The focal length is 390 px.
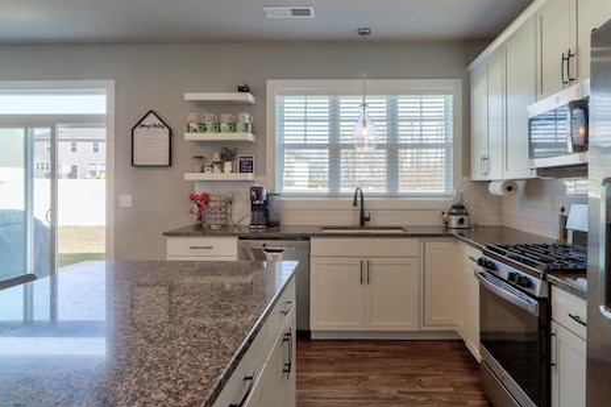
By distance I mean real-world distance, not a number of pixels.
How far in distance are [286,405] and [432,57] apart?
10.4 ft

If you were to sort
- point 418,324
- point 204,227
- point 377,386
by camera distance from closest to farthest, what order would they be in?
point 377,386
point 418,324
point 204,227

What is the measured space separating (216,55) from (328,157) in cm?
145

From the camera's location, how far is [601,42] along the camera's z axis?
103cm

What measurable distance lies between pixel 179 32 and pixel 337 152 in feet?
5.85

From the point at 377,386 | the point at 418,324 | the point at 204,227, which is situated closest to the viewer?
the point at 377,386

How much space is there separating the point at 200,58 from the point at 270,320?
3168 millimetres

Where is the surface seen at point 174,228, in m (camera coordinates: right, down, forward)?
(-1.24, 0.23, 3.93)

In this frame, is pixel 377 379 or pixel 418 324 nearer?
pixel 377 379

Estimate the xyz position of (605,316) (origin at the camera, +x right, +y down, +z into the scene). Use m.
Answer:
(0.87, 0.33, 1.05)

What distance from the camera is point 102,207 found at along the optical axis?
410cm

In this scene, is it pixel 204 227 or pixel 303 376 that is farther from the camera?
pixel 204 227

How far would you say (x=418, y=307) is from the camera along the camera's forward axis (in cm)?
312

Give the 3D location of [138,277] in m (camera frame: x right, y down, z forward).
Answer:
(-0.67, 0.30, 1.69)

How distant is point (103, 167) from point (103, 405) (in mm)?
3792

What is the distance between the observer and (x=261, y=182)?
3806 mm

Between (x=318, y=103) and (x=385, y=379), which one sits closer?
(x=385, y=379)

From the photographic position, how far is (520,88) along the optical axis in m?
2.41

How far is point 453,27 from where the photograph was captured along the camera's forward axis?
3.15 meters

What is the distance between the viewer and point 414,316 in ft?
10.2

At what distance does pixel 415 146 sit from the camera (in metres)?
3.67

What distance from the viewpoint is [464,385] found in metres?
2.44

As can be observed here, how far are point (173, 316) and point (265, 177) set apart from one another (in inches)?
106
